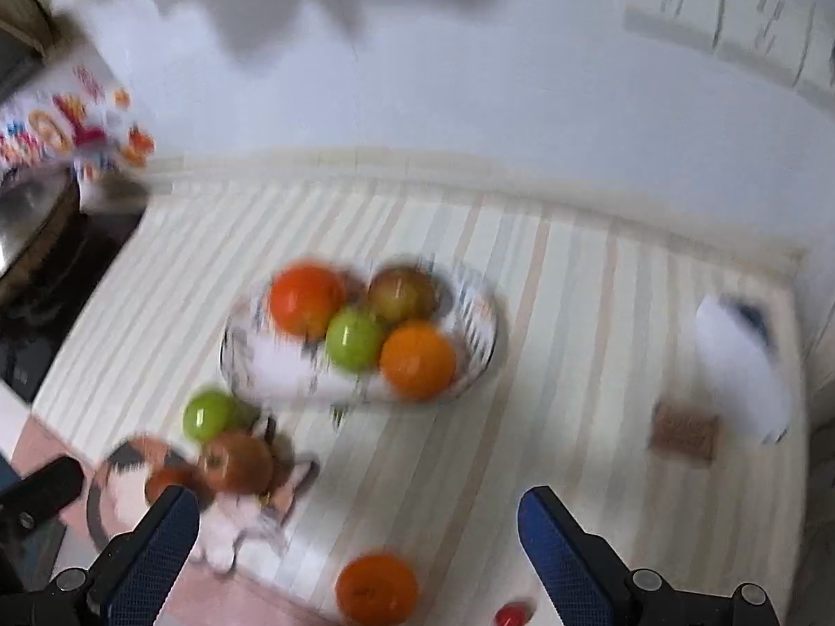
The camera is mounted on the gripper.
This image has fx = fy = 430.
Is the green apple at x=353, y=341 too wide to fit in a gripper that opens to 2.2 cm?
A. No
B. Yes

B

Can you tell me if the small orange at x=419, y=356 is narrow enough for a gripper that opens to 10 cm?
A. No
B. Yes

B

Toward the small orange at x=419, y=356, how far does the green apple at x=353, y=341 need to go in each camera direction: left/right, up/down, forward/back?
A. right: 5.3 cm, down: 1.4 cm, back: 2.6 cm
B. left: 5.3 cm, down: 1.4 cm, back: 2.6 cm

A

